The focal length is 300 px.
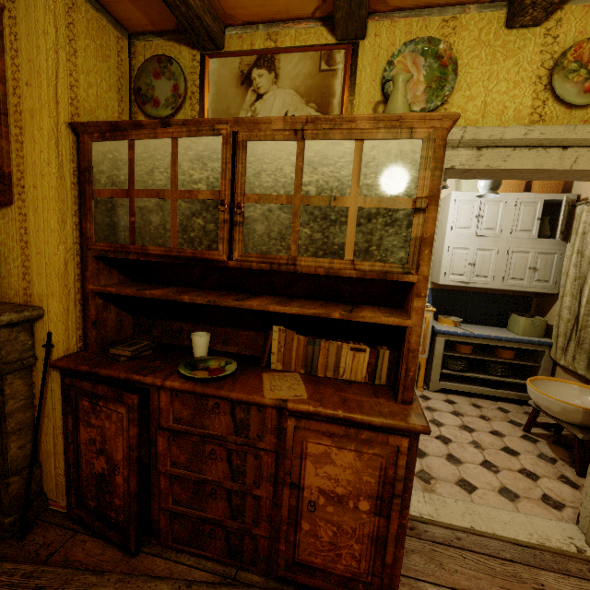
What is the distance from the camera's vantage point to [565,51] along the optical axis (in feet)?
4.65

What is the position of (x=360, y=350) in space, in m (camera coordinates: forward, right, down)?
(1.56, 0.35, 0.29)

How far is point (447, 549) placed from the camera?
1.68 meters

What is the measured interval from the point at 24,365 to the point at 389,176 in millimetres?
2104

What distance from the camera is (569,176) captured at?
1.58 meters

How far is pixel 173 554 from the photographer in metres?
1.56

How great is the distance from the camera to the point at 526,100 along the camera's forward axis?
4.93ft

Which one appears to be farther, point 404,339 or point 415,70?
point 415,70

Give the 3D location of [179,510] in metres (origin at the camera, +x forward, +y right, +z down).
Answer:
(1.54, -0.61, 1.13)

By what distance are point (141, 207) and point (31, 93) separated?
761 millimetres

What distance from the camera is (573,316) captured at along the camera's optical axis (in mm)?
3092

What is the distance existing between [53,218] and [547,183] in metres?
4.66

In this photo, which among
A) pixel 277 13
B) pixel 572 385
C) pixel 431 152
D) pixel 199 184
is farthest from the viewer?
pixel 572 385

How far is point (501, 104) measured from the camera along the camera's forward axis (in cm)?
153

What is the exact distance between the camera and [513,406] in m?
3.49

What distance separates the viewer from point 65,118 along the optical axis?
1.53 meters

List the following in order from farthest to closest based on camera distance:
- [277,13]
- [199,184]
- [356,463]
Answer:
1. [277,13]
2. [199,184]
3. [356,463]

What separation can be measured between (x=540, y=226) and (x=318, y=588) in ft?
13.6

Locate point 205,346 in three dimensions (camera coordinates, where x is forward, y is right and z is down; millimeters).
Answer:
(1753, -534, 304)

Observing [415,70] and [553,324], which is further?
[553,324]

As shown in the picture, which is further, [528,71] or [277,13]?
[277,13]

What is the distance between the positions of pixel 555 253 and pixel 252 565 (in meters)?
4.15

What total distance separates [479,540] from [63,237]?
116 inches
